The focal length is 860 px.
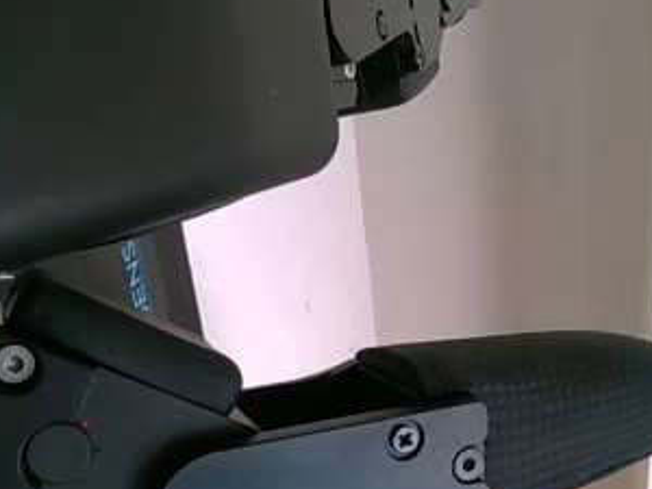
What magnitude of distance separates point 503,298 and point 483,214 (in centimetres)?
5.8

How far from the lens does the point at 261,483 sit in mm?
80

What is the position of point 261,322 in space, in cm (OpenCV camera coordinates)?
(-2.9, 3.5, 37.6)

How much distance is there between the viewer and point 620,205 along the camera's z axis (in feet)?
1.68

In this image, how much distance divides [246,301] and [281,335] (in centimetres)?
4.6

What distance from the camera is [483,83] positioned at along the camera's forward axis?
50.5 cm

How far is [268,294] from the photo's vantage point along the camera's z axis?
382mm

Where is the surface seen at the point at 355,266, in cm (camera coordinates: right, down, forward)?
(1.7, 1.4, 52.9)

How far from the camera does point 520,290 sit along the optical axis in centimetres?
54.3

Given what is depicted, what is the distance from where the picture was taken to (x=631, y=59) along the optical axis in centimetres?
48.4

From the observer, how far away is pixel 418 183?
0.53 m

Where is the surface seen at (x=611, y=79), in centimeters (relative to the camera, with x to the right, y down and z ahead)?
(15.5, -8.9, 49.0)

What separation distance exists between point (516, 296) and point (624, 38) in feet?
0.53

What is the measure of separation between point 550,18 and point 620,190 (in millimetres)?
105

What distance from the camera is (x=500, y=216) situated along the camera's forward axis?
530mm

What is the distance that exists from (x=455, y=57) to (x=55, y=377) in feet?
1.49

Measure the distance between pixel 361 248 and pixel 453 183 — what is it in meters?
0.07

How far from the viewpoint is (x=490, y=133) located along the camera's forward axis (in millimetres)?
513
